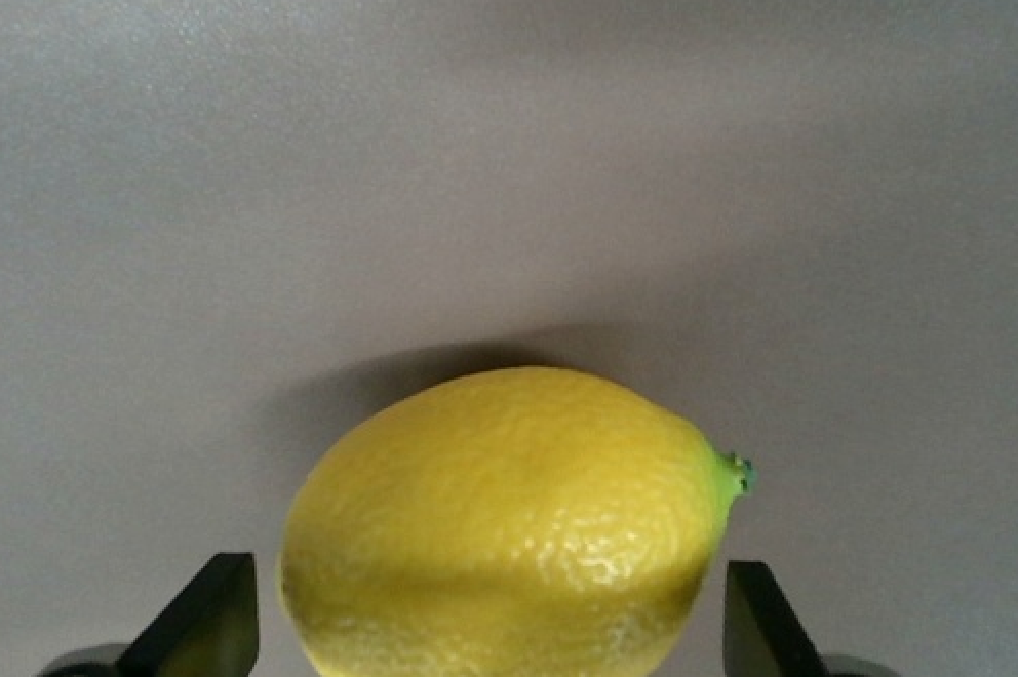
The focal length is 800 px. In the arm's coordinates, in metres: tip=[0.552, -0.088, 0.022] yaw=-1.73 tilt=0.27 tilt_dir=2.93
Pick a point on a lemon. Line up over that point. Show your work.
Lemon: at (505, 546)
Spot straight below the gripper: (492, 598)
Offset right in the picture ≈ 0.006 m
Offset up in the picture ≈ 0.036 m
Picture right, in the arm's axes = (cos(yaw), sin(yaw)) = (cos(-1.73), sin(-1.73)) = (-0.159, -0.987)
Picture up, in the arm's axes = (-sin(yaw), cos(yaw)) = (0.987, -0.159)
Move = offset right × picture right + offset up × picture up = 0.006 × (-0.159, -0.987) + 0.036 × (0.987, -0.159) = (0.035, -0.012) m
New position = tip + move = (0.552, -0.088) + (0.035, -0.012) = (0.587, -0.100) m
Distance to move = √(0.035² + (-0.012)²) = 0.037 m
Lined up already (within 0.02 m)? 0.037 ≥ 0.02, so no
